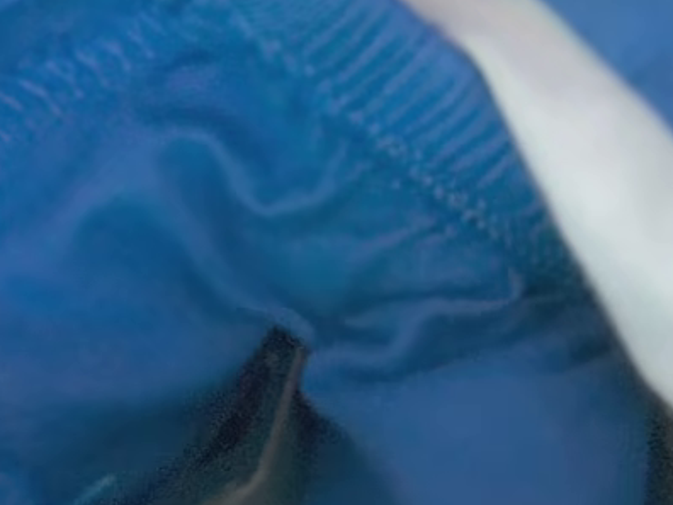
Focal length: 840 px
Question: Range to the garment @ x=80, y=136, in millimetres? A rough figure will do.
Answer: about 94mm

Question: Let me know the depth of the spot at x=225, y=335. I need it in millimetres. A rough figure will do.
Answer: about 96mm

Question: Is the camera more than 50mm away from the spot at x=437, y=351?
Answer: yes

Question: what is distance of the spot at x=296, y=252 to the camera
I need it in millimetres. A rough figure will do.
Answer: about 91mm

